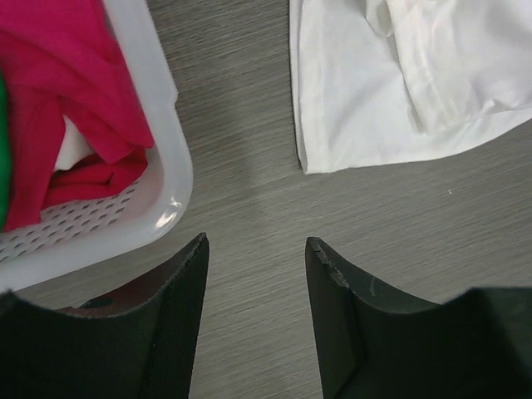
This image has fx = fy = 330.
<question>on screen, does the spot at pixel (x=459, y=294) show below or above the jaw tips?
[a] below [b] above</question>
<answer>a</answer>
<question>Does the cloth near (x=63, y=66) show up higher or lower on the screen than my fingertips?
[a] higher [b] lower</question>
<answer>a</answer>
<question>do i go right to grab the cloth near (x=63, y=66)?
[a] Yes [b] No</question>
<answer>b</answer>
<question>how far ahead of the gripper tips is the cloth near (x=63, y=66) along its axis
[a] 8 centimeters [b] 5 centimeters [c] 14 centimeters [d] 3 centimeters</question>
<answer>a</answer>
